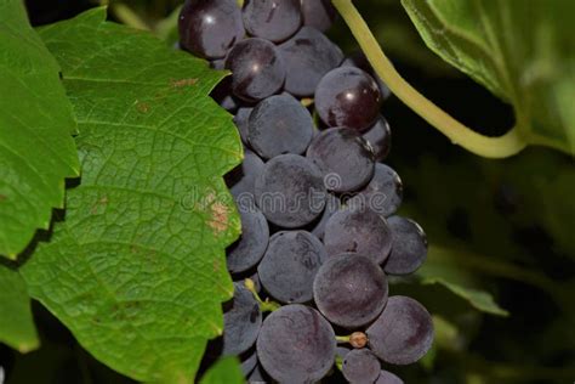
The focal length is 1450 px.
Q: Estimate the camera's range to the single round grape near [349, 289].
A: The single round grape near [349, 289] sits about 0.308 m away.
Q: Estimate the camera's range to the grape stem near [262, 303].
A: The grape stem near [262, 303] sits about 0.318 m away.
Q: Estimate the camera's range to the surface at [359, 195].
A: The surface at [359, 195] sits about 0.329 m away.
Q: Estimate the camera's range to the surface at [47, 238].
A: The surface at [47, 238] sits about 0.307 m away.
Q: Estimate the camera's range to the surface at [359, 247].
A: The surface at [359, 247] sits about 0.317 m away.
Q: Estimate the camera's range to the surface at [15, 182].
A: The surface at [15, 182] sits about 0.298 m away.
